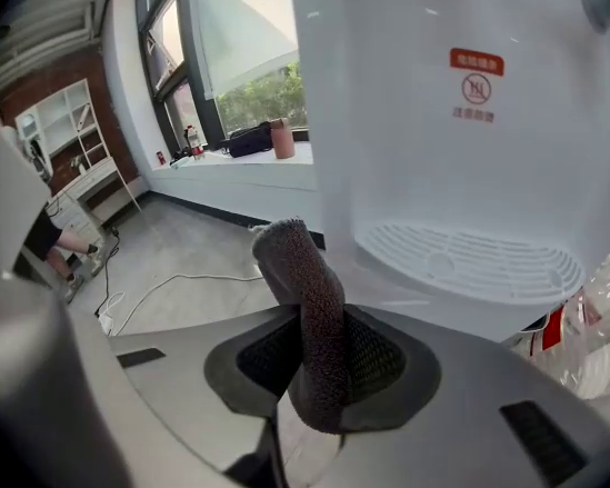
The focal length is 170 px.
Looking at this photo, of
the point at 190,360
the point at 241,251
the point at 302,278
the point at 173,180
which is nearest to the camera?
the point at 190,360

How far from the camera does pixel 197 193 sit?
1061 mm

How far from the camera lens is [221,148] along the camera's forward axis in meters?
1.028

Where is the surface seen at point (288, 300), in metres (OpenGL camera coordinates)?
(-0.011, -0.035, -0.103)

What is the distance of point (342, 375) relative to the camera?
9.3cm

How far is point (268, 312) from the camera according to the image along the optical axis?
0.092 m

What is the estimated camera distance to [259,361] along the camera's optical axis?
71mm

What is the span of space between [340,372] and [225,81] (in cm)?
138.1

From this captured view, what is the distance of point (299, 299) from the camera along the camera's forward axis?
0.315 ft

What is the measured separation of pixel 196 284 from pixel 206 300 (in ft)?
0.424

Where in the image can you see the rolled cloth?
[308, 301]

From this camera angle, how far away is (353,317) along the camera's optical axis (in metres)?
0.087

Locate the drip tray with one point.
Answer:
(469, 260)

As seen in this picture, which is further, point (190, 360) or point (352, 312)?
point (352, 312)

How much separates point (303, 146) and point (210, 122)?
84.2cm

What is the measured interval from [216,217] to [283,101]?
85.8 centimetres

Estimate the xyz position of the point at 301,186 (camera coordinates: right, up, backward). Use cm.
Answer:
(-1.4, 19.6, -55.2)

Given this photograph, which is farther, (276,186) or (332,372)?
(276,186)

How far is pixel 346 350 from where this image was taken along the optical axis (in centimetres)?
9.7
